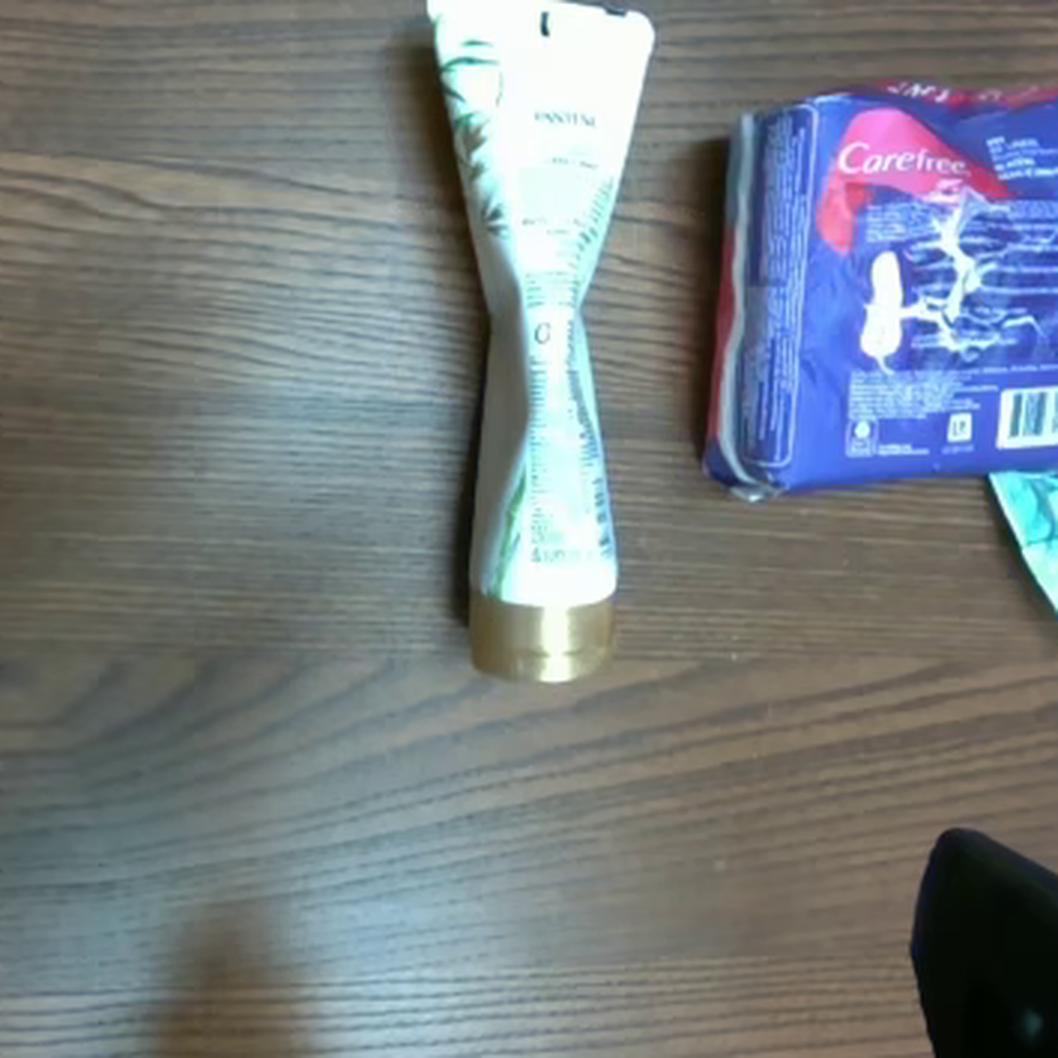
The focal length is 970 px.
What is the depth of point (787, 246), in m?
0.29
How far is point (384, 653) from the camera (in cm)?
34.2
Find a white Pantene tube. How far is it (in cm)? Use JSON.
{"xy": [542, 61], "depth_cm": 28.6}
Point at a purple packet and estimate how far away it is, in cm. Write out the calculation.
Location: (933, 204)
Edges: (913, 476), (940, 89)
Span in the image = √((940 − 913)² + (476 − 89)²) = 388 px
Actual span ≈ 11.7 cm
Depth = focal length × actual span ÷ span in the image = 970 × 11.7 ÷ 388 = 29.2 cm
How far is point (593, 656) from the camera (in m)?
0.31
